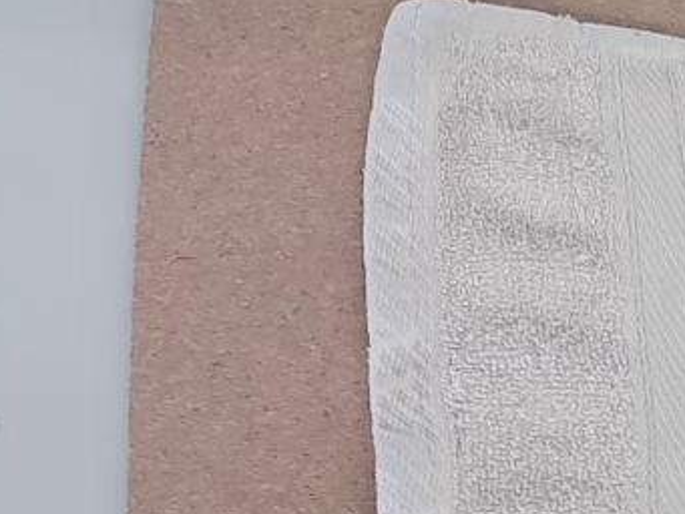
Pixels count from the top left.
I want to know how far the towel seen at (551, 394) is from the camera. If it isn't there, say "absent".

262 mm

Calculate the distance from the point at (485, 272) to the point at (583, 440).

48 mm

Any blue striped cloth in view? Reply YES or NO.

NO

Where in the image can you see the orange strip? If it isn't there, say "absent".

absent

